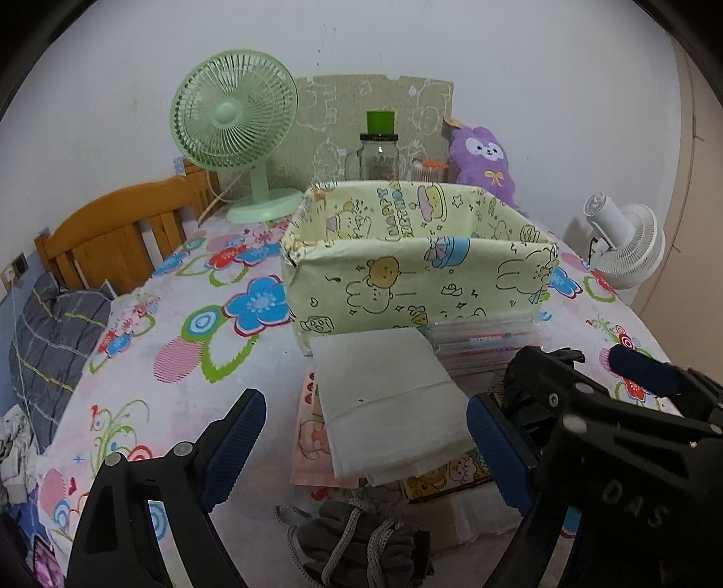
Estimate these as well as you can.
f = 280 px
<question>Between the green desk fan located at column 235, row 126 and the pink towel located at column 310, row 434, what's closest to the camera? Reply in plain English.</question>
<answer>Measured from the camera, the closer of the green desk fan located at column 235, row 126 and the pink towel located at column 310, row 434 is the pink towel.</answer>
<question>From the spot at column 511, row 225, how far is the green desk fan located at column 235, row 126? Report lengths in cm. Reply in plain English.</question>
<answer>Straight-line distance, the spot at column 511, row 225 to the green desk fan located at column 235, row 126: 39.6 cm.</answer>
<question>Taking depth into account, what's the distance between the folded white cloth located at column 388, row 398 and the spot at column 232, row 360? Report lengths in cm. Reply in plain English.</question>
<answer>distance from the folded white cloth located at column 388, row 398 to the spot at column 232, row 360 is roughly 15.2 cm</answer>
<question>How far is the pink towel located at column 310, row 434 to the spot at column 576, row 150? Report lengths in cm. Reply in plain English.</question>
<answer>In the real scene, the pink towel located at column 310, row 434 and the spot at column 576, row 150 are separated by 92.3 cm, point to point.</answer>
